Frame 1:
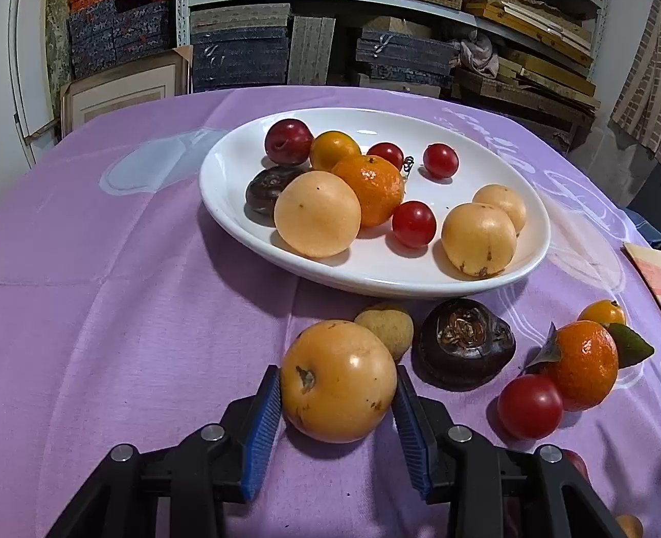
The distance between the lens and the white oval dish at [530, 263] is 5.7 in.
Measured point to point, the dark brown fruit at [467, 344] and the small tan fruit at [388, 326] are 1.5 in apart.
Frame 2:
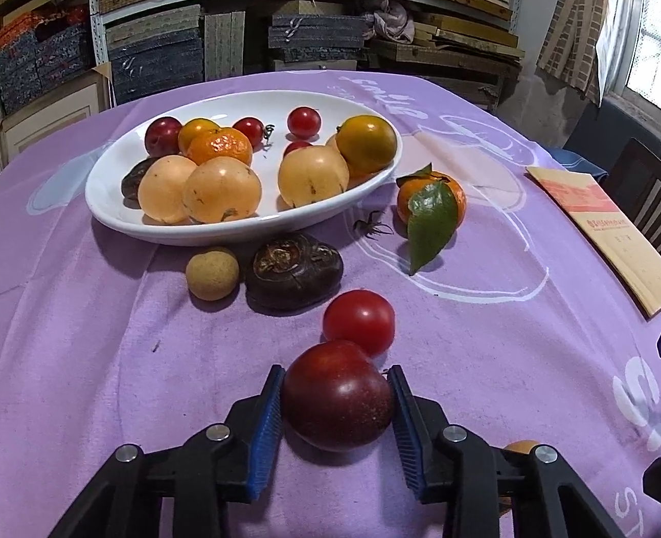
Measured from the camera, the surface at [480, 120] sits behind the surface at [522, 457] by 14.6 in.
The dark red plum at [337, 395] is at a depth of 3.5 in.
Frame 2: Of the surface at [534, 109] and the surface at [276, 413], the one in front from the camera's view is the surface at [276, 413].
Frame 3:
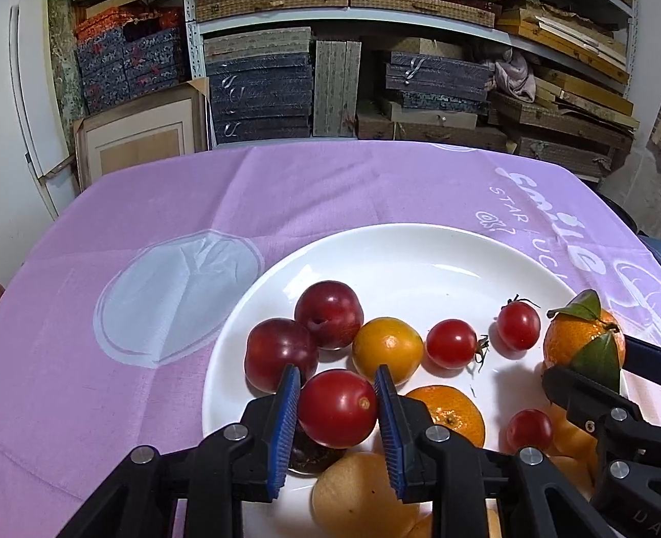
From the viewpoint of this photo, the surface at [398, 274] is 9.1 in away.
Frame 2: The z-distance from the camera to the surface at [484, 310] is 6.4 in.
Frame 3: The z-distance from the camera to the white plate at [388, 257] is 9.2 in.
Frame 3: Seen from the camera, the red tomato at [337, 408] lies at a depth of 3.8 in.
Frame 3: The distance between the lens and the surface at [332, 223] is 12.3 in.
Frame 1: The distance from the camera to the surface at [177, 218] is 8.3 in.
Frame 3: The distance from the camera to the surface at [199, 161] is 18.1 in.
